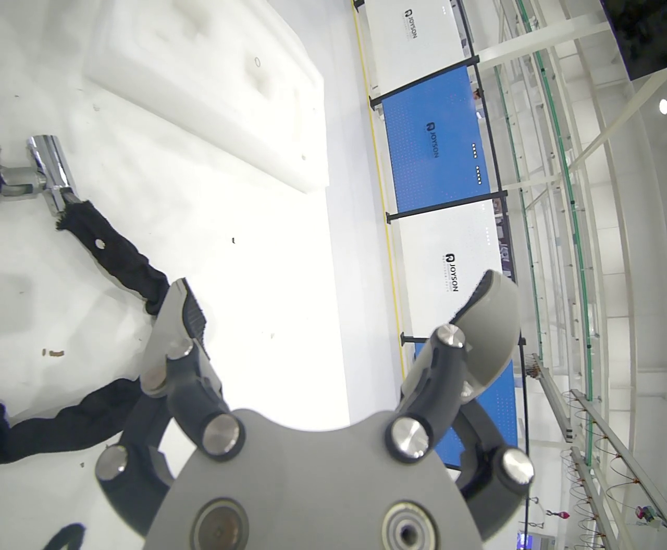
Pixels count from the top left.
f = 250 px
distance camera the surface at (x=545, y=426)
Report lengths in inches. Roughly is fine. Roughly 153 inches.
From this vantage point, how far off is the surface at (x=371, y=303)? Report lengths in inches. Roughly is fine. Roughly 89 inches.
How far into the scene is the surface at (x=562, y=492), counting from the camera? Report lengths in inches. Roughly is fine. Roughly 138 inches.
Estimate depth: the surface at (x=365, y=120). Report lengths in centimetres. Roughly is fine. Roughly 282 centimetres.
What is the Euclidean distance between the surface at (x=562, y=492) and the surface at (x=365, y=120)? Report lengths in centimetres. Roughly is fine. Roughly 637 centimetres.
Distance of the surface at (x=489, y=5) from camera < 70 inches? No.
